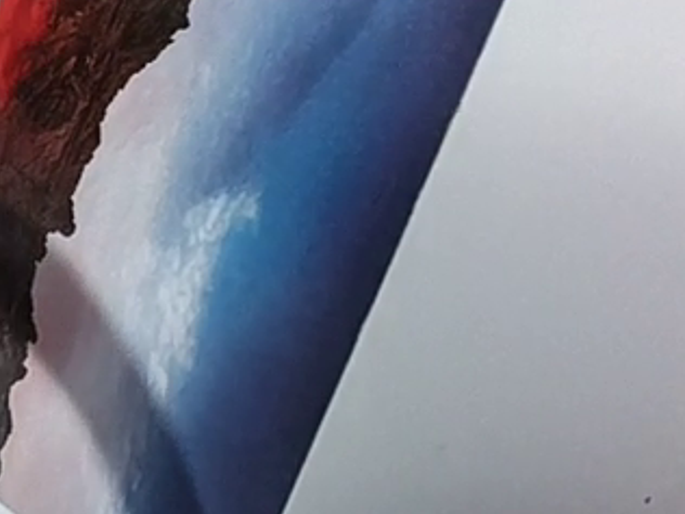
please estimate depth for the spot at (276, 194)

Around 125mm

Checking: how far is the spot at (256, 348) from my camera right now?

Around 124mm

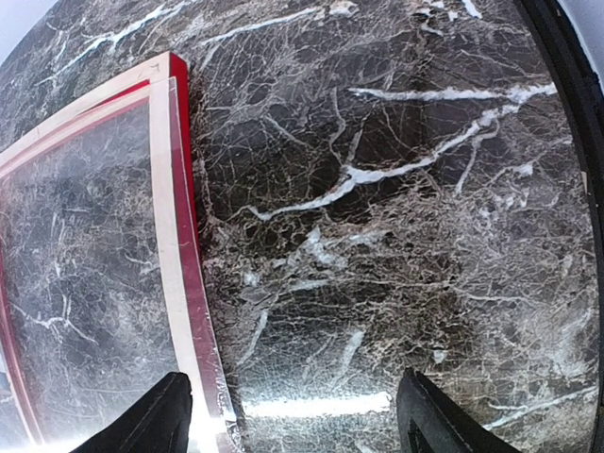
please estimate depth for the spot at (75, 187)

Around 226mm

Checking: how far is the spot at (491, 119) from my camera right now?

Around 138mm

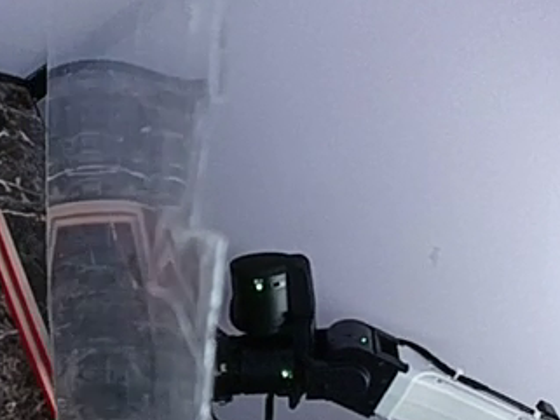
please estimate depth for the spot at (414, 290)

Around 784mm

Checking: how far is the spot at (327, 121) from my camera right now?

Around 810mm

